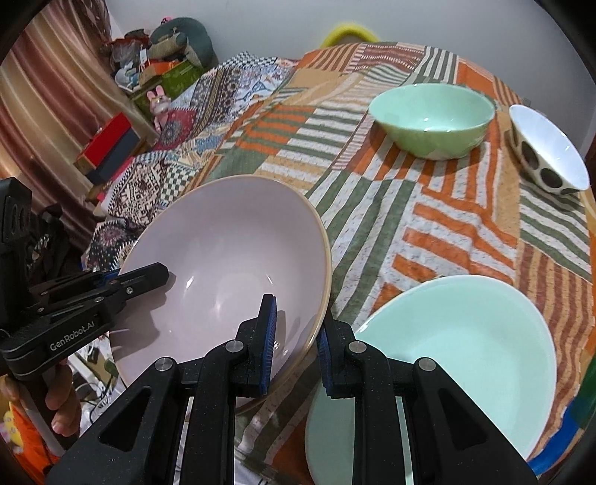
Q1. Compute the norm of the vector from the surface at [338, 324] to the surface at [263, 369]. Roughly is fine.
A1. about 4 centimeters

Q2. Give me the depth of the surface at [316, 419]. Roughly is fine.
A2. about 11 centimeters

Q3. For this image, determine the depth of the surface at [292, 50]. Roughly is fine.
A3. about 105 centimeters

Q4. Does the surface at [395, 365] lie farther from the camera than the surface at [120, 285]?
A4. no

Q5. Next: the surface at [263, 369] or the surface at [335, 210], which is closer to the camera?
A5. the surface at [263, 369]

Q6. Work out how far the surface at [338, 324] is from the camera's viewpoint. Roughly is fine.
A6. about 9 centimeters

Q7. Find the distance between the surface at [120, 285] and the surface at [335, 210]. Roughly is fine.
A7. about 19 centimeters

